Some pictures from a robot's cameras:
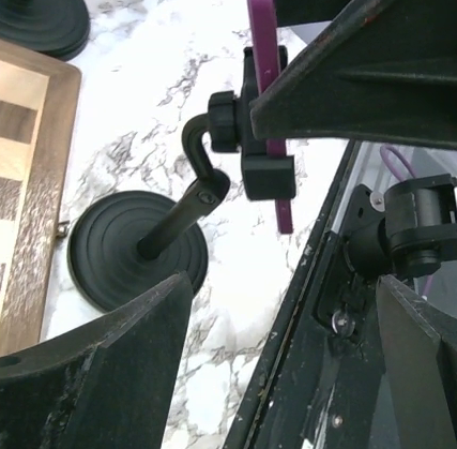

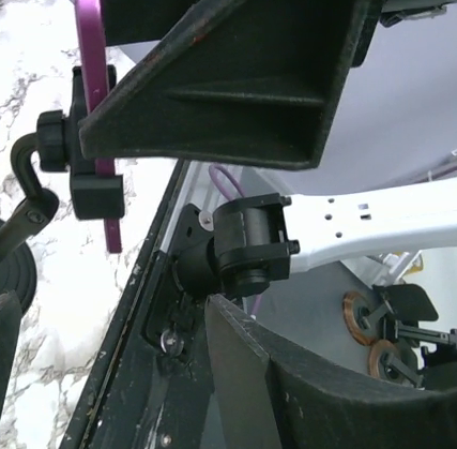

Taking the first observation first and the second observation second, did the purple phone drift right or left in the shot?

left

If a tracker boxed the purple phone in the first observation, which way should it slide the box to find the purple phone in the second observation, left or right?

left

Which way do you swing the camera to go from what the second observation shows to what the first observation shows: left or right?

left

